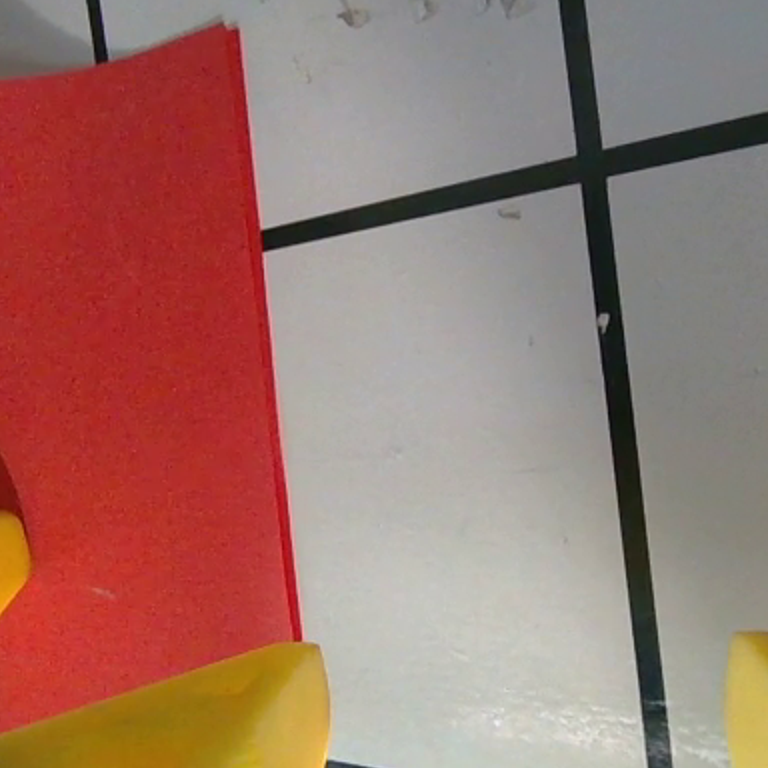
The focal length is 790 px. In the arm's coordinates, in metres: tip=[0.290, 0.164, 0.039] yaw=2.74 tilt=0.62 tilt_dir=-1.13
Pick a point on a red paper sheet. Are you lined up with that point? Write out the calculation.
Red paper sheet: pixel (75, 209)
Going straight down, the gripper lands at: (611, 603)
Gap right in the picture ≈ -0.117 m
Gap up in the picture ≈ 0.070 m
Picture right, in the arm's axes = (cos(yaw), sin(yaw)) = (cos(2.74), sin(2.74)) = (-0.920, 0.391)
Picture up, in the arm's axes = (-sin(yaw), cos(yaw)) = (-0.391, -0.920)
Move = gap right * picture right + gap up * picture up = -0.117 * (-0.920, 0.391) + 0.070 * (-0.391, -0.920) = (0.080, -0.110) m
New position = tip + move = (0.290, 0.164) + (0.080, -0.110) = (0.370, 0.054) m
Length of the move = sqrt(0.080^2 + (-0.110)^2) = 0.136 m
Lined up (within 0.02 m)? 0.136 >= 0.02, so no
